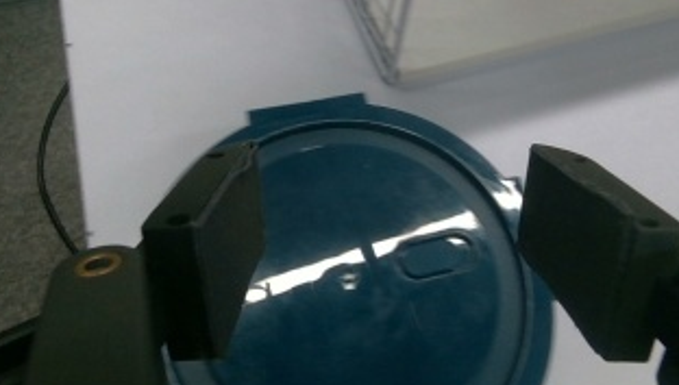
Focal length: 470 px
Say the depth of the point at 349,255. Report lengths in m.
Approximately 0.175 meters.
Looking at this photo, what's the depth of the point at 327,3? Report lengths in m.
Around 0.305 meters.
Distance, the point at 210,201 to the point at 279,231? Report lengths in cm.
Around 9.5 centimeters.
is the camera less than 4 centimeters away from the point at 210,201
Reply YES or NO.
NO
